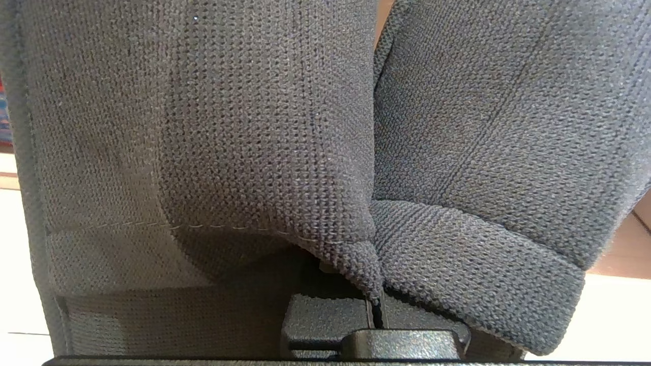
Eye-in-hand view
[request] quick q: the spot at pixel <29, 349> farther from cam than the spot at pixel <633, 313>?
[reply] No
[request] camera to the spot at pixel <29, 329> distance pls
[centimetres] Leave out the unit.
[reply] 67.7
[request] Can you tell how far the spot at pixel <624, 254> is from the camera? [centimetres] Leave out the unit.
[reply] 95.7
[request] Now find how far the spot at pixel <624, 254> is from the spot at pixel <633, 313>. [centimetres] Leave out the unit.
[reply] 20.7
